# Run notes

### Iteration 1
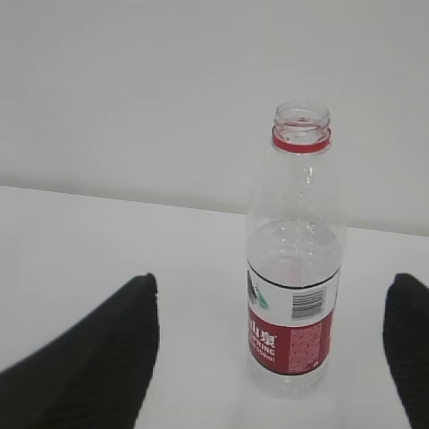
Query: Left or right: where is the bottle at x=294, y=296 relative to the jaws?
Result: right
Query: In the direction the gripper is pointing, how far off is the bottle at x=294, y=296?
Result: 11.9 centimetres

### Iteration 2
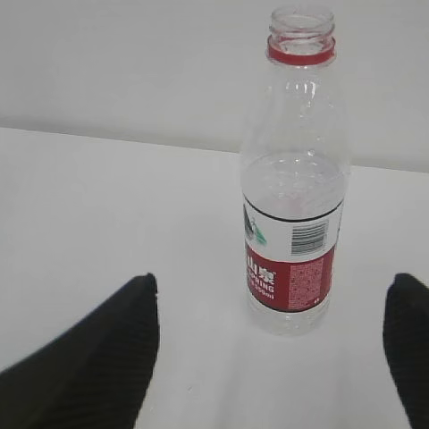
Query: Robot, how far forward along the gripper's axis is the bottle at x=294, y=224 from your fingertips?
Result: 11.8 centimetres
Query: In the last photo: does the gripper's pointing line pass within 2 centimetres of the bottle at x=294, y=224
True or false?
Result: false
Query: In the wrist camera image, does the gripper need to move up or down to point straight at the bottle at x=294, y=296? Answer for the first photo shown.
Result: down
